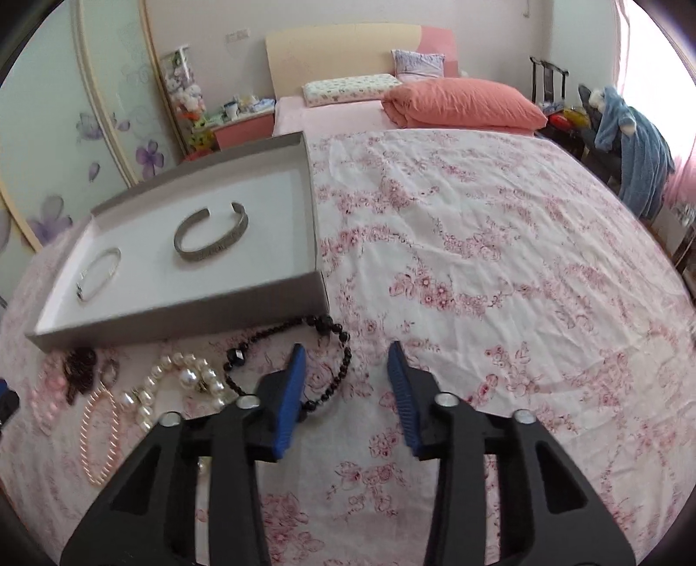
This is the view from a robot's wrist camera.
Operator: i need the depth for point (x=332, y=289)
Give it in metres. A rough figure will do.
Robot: roughly 0.16 m
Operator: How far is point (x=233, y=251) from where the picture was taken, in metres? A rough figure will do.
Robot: roughly 0.19 m
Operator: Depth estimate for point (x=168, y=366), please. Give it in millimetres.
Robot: roughly 127 mm
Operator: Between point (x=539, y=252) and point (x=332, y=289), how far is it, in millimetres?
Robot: roughly 154 mm
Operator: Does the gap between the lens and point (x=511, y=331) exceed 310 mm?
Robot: no
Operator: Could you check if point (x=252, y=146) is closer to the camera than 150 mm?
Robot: no
